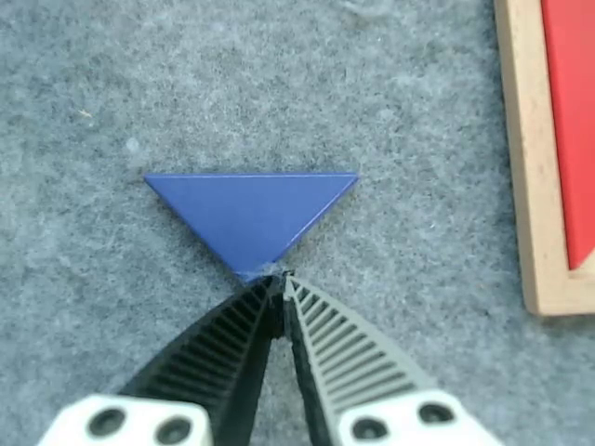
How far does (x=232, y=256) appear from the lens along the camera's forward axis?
0.402ft

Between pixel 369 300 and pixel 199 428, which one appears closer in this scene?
pixel 199 428

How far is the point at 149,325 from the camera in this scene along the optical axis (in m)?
0.13

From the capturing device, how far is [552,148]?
11.6cm

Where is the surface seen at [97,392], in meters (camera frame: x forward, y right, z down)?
(0.128, -0.060, 0.051)

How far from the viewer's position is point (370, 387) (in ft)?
0.27

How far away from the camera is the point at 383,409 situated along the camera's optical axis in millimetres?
73

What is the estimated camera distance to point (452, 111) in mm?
126

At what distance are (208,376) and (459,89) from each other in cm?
10.5

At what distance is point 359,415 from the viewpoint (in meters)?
0.07

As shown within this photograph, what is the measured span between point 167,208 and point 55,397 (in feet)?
0.22

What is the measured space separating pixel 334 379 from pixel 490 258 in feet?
0.22

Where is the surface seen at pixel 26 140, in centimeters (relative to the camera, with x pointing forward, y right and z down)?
(13.2, -8.4, -2.6)

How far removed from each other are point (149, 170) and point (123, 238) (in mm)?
22

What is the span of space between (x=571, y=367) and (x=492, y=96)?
0.08 m

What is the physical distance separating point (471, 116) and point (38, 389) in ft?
0.51

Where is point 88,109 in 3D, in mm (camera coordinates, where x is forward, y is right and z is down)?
(131, -65, -36)

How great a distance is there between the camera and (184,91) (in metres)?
0.13

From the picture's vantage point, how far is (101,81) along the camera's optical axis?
0.430 feet

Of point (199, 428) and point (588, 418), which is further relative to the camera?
point (588, 418)

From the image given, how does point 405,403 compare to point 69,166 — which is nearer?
point 405,403
